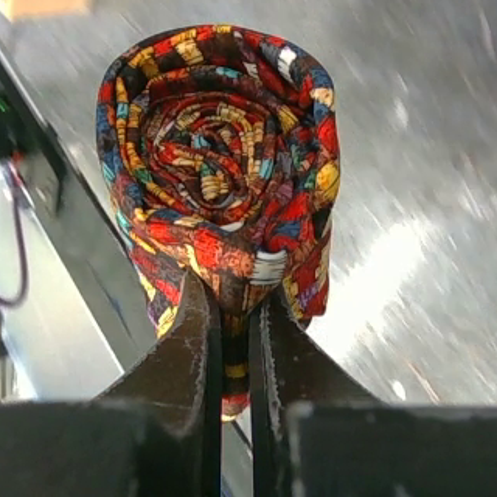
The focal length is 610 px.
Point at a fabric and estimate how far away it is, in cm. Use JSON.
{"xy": [219, 148], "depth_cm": 15.2}
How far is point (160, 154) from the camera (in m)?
0.15
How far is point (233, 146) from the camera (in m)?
0.15
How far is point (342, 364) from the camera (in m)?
0.28
